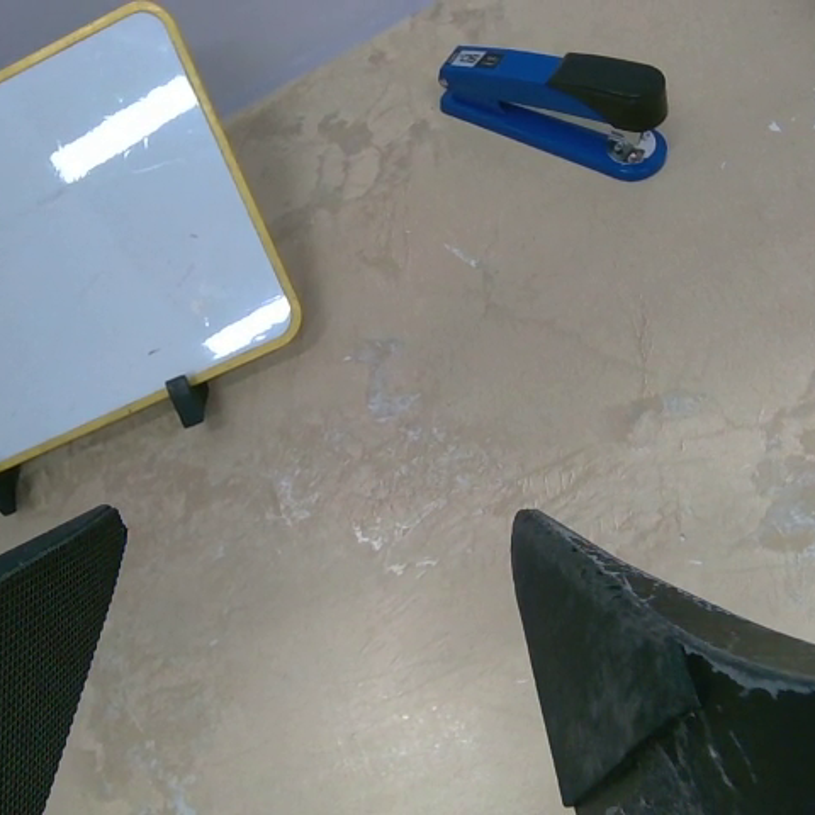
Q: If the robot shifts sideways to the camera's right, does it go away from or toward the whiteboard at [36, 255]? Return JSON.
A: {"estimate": "away from"}
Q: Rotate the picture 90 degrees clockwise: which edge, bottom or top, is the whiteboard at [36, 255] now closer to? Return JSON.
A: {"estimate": "top"}
